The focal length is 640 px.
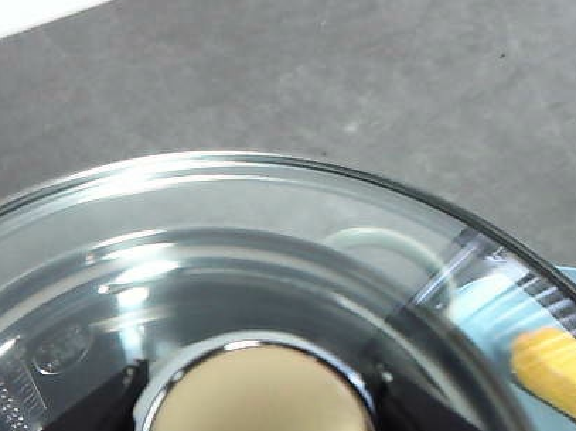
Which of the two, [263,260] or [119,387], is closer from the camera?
[119,387]

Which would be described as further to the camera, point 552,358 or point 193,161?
point 193,161

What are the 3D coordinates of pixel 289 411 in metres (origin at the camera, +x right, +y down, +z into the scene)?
(0.000, 0.031, 0.100)

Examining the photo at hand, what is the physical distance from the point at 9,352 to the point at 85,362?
2.0 cm

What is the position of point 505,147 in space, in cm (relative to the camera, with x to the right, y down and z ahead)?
(17.4, -5.4, 52.8)

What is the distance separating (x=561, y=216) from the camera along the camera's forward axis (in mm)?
483

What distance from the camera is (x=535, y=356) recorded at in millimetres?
164

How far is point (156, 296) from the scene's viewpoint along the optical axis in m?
0.177

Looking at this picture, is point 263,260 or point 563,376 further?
point 263,260

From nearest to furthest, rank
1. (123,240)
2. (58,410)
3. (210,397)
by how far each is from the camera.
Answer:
1. (210,397)
2. (58,410)
3. (123,240)

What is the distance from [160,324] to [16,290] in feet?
0.130

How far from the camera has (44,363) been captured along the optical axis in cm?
16.4

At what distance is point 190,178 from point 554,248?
1.148ft

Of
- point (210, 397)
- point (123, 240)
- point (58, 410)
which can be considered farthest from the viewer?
point (123, 240)

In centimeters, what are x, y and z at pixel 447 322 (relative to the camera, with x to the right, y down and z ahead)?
(4.2, 2.9, 17.2)

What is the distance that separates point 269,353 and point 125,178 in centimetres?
9.9

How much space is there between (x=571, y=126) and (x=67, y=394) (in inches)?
19.67

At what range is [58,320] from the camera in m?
0.170

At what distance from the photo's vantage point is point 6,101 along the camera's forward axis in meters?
0.529

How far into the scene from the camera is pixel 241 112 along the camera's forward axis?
0.537 meters

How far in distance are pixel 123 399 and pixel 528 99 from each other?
0.534 meters

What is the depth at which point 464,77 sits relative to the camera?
0.586 meters

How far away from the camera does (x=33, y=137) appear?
0.501 m
